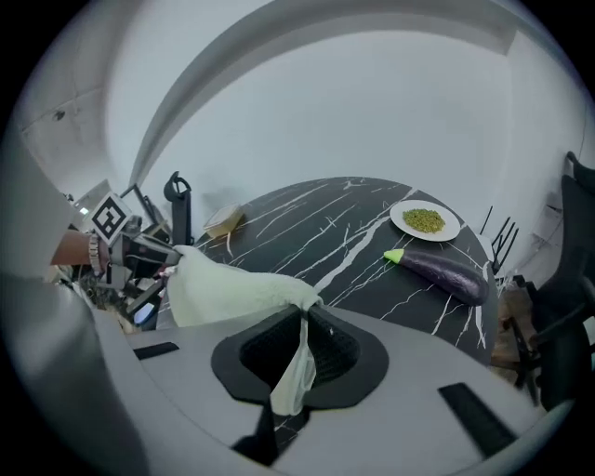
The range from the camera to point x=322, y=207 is 40.8 cm.
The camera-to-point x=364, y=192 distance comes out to 42.4 cm.
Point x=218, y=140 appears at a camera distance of 68.8 cm.
